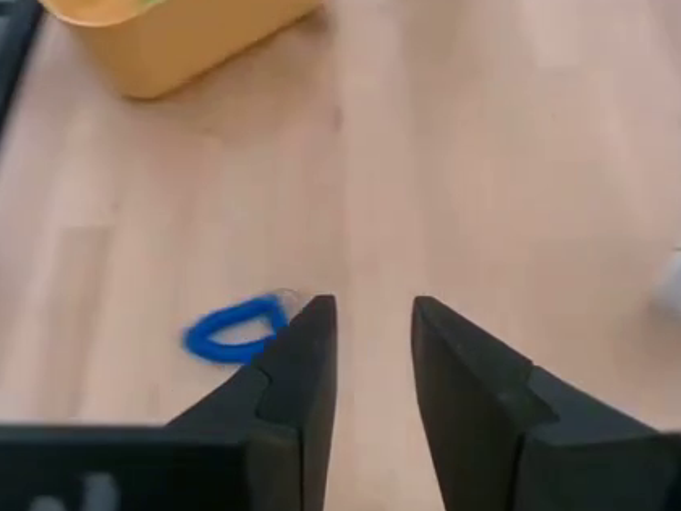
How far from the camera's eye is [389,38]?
38.7cm

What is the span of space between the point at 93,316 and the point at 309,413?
10.49 inches

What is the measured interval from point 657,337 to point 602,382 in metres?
0.042

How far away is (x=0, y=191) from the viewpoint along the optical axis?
1.093 ft

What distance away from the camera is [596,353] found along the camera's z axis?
0.280 m

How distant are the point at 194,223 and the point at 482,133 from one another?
19.3cm

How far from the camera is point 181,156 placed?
0.342m

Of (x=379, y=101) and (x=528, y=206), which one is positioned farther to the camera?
(x=379, y=101)

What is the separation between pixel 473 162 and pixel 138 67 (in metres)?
0.221

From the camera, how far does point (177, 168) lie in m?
0.338

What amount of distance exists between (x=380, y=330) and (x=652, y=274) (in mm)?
157

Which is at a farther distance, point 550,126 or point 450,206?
point 550,126

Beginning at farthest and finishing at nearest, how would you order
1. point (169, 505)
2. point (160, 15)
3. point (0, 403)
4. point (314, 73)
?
point (314, 73) → point (160, 15) → point (0, 403) → point (169, 505)

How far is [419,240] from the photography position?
312mm

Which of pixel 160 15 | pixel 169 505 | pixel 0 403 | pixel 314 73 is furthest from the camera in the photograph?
pixel 314 73

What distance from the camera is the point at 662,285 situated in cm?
27.5

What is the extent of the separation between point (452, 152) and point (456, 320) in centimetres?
26.2

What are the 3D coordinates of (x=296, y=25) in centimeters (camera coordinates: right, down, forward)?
(-3.3, -17.5, 39.5)

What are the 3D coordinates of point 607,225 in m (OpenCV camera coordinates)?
(0.158, -0.018, 0.314)

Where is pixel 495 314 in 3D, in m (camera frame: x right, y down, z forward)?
(0.085, 0.032, 0.291)

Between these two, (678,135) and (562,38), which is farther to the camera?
(562,38)

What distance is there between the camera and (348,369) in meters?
0.279

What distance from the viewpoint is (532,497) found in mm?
60
